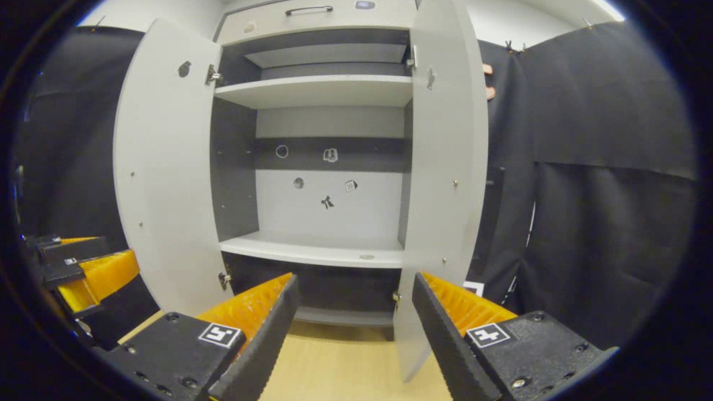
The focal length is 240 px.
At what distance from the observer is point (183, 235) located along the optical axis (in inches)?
14.98

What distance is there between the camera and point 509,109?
32.59 inches

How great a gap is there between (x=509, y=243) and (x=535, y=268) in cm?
22.7

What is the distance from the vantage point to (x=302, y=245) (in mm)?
615

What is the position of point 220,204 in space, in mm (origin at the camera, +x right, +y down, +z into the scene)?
(-357, 16, 529)

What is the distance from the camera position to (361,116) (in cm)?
66.0

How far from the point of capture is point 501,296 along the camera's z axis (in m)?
1.067

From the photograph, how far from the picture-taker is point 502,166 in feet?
2.924

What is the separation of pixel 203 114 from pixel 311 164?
386 mm

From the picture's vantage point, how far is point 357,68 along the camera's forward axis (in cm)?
57.4

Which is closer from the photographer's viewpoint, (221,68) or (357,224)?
(221,68)

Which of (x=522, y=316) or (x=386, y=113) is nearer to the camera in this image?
(x=522, y=316)

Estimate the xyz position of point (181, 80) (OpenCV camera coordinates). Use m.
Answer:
(-0.340, -0.258, 0.287)

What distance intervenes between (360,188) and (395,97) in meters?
0.344

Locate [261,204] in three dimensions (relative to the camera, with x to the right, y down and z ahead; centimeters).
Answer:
(-33.2, 1.8, 75.4)

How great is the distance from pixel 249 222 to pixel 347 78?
0.578m

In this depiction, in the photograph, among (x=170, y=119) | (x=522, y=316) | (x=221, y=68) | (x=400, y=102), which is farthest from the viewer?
(x=400, y=102)

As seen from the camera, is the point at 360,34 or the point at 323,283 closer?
the point at 360,34

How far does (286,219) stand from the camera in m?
0.767

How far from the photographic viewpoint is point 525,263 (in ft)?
3.104

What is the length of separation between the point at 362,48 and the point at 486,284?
1343 mm

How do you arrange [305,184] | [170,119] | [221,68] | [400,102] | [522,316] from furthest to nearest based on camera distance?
[305,184] > [400,102] > [221,68] > [170,119] > [522,316]
